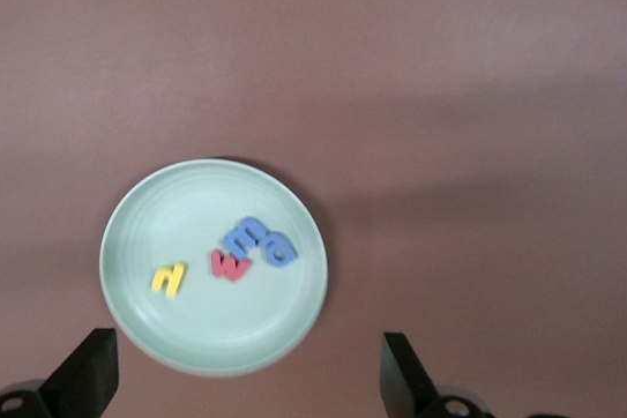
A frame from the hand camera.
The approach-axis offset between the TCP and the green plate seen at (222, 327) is 25.4cm.
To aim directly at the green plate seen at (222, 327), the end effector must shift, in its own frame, down.
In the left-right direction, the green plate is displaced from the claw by 4.4cm to the left.
